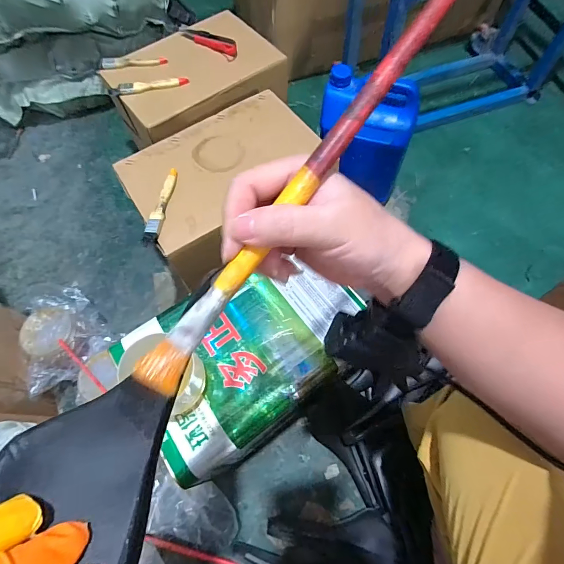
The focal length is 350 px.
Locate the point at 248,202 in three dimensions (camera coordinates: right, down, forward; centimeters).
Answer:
(-1.9, -4.5, 19.7)

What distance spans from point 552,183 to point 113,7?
1.156m

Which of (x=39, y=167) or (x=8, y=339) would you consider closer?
(x=8, y=339)

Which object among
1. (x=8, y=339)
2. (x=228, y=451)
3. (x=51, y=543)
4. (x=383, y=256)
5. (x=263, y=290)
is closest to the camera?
(x=51, y=543)

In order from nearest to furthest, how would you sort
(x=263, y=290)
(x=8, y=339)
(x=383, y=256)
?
(x=383, y=256) → (x=263, y=290) → (x=8, y=339)

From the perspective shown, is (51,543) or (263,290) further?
(263,290)

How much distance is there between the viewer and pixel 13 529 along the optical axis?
0.431 feet

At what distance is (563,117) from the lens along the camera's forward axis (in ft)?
3.041

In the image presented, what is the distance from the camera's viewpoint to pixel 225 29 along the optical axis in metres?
0.789

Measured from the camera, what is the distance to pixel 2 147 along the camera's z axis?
99.8 cm

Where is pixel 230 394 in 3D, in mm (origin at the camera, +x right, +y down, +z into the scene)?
(-71, 153, 469)

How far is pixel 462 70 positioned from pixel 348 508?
1.196 metres

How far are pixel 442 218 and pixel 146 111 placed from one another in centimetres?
73.2

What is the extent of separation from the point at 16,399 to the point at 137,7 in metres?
0.922

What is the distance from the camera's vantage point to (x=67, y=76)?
37.62 inches

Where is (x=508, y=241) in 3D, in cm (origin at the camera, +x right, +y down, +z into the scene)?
(52.6, -9.5, 80.3)

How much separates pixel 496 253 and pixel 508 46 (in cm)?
67.5

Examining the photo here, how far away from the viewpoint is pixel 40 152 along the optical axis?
98.1cm

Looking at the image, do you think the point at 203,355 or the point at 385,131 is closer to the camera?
the point at 203,355

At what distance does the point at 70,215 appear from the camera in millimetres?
909

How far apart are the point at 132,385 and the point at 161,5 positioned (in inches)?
40.93

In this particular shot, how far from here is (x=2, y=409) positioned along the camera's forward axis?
1.833 feet

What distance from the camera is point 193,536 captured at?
0.539 m
